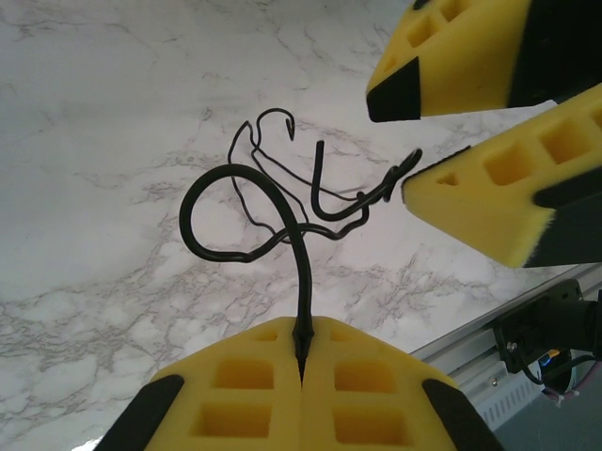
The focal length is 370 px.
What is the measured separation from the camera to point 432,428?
0.053 m

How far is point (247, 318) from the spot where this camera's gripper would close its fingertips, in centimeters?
22.9

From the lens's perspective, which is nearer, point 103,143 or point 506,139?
point 506,139

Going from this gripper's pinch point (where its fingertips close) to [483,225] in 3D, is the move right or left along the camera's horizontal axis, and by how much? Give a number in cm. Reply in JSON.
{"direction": "right", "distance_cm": 4.8}

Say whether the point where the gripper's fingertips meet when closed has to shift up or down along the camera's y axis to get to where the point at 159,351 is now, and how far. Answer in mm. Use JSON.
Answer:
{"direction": "down", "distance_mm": 68}

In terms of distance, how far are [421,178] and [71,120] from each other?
27.4 cm

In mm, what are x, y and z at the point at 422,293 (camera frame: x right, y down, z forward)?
(138, 77, 409)

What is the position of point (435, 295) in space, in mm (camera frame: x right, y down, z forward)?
(156, 81, 418)

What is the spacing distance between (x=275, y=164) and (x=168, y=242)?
121 mm

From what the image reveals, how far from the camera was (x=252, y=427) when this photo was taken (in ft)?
0.198

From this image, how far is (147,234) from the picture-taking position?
0.941ft

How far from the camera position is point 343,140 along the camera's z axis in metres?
0.388

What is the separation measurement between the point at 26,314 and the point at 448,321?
1.311 ft

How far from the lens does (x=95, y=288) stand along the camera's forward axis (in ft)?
0.870

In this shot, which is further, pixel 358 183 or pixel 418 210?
pixel 358 183

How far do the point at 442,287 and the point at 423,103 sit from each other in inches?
13.04

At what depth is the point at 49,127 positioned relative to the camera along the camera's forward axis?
266 millimetres

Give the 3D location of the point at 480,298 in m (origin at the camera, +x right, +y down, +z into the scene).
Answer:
(0.224, 0.091, 0.451)

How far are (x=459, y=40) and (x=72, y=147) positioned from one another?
0.882 ft

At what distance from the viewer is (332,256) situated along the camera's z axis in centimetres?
36.2

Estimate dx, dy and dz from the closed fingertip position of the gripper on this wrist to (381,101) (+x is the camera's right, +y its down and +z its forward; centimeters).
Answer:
(2.9, -7.5, 3.9)

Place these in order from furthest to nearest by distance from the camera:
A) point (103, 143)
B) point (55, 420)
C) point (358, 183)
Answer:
1. point (358, 183)
2. point (103, 143)
3. point (55, 420)

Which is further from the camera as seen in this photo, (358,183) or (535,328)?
(535,328)

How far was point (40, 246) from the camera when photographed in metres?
0.254

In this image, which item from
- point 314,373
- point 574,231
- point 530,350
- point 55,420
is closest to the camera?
point 314,373

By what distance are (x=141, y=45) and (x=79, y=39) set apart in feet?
0.148

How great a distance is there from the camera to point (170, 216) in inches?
11.68
